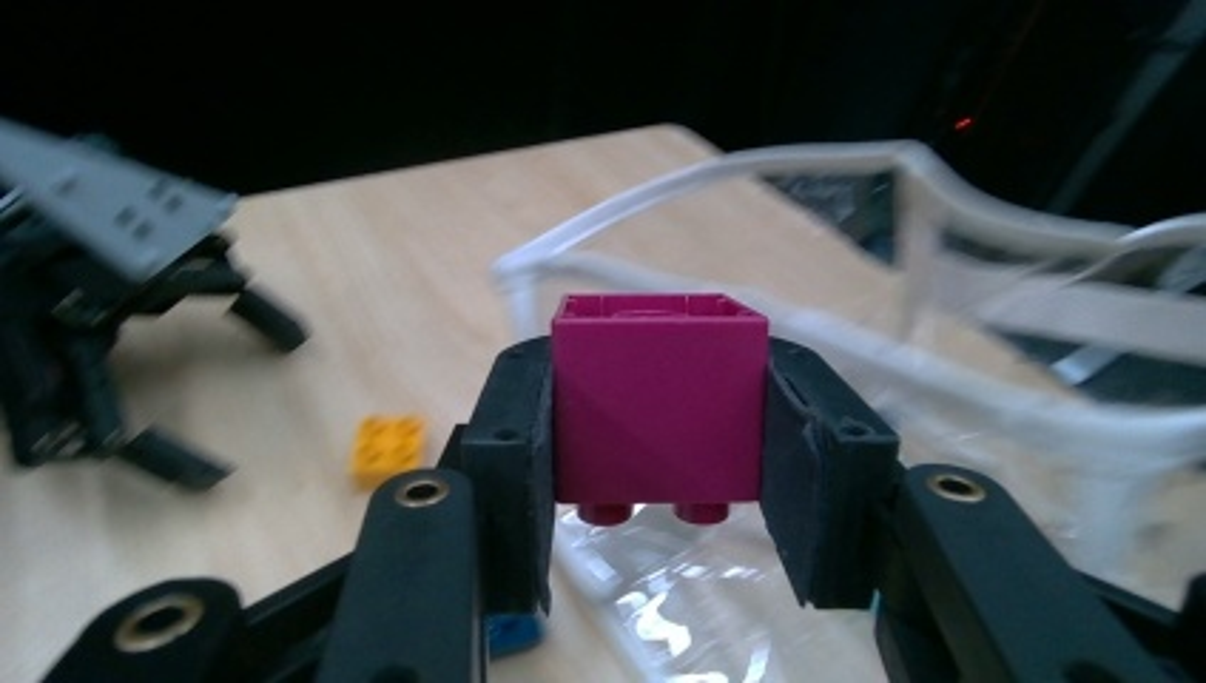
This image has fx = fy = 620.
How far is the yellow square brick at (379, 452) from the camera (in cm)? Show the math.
Physical span ≈ 3.1 cm
Opposite edges: (354, 452), (422, 452)
Span in pixels = 422 − 354 = 68 px
Distance = focal length × physical span ÷ span in pixels = 620 × 3.1 ÷ 68 = 28.3 cm
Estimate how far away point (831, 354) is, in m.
0.142
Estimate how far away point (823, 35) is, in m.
1.411
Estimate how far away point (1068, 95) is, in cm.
142.8
